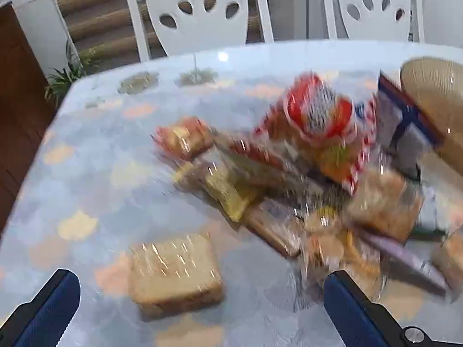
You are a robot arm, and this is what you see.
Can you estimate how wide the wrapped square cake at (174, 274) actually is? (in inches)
approx. 3.2 in
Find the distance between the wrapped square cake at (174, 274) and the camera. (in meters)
approx. 0.239 m
